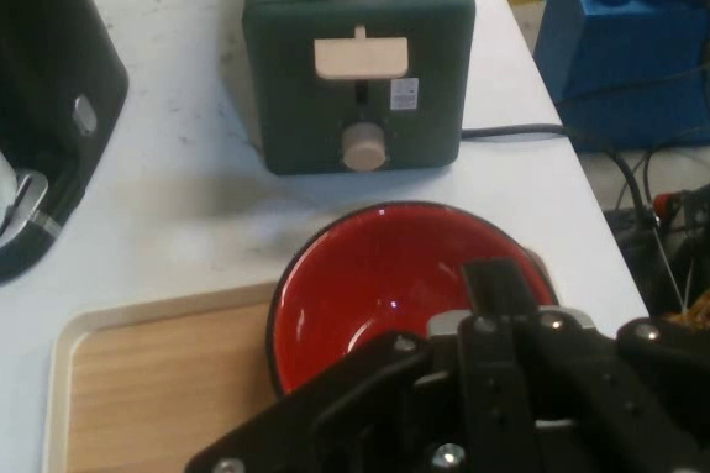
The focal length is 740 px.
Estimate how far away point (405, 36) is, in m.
0.412
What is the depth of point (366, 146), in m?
0.462
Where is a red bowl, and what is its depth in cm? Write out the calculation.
Position in the image: (379, 282)
Edges: (268, 320), (512, 238)
Span in the image = √((512 − 268)² + (320 − 238)²) = 257 px
Actual span ≈ 14.5 cm
Distance from the camera = focal length × actual span / span in the image = 740 × 14.5 / 257 = 41.8 cm
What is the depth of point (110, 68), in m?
0.535
